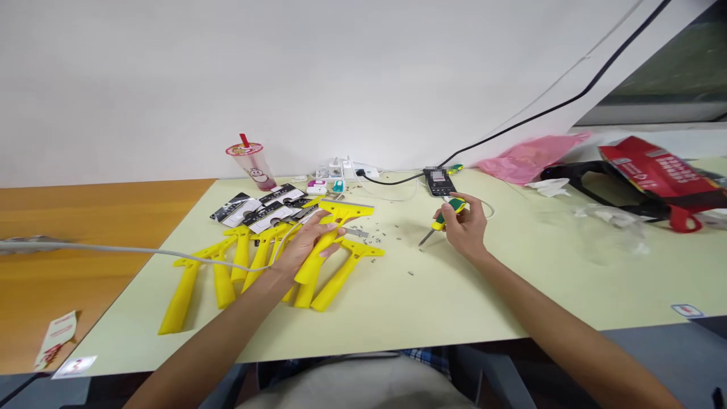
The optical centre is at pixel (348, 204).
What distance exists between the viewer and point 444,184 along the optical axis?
0.576 metres

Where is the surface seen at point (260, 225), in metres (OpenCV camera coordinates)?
(-0.221, 0.069, 0.448)

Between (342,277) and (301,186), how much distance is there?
39.2cm

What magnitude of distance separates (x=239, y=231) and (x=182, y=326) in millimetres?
236

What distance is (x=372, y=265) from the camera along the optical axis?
0.381 meters

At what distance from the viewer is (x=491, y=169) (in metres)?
0.636

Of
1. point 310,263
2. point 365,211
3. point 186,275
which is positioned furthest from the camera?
point 186,275

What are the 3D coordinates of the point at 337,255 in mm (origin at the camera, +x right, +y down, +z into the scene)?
(-25, 146, 391)

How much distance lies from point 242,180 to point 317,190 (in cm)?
37.4

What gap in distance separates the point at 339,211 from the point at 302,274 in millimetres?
148

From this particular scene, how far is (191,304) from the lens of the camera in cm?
33.6

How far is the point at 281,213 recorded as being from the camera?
1.563 ft

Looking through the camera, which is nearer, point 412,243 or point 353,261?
point 353,261

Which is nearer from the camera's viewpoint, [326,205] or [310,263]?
[310,263]

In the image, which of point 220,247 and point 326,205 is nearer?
point 326,205

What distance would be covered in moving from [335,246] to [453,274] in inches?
10.61

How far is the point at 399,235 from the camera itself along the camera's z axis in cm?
44.6

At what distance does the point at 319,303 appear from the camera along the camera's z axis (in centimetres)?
31.9

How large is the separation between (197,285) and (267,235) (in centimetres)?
17.6

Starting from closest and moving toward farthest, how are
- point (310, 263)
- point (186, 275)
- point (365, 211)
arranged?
1. point (310, 263)
2. point (365, 211)
3. point (186, 275)

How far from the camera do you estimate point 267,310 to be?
0.280 metres

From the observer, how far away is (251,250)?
418 mm

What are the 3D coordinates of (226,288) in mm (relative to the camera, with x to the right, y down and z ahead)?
(-231, 207, 338)
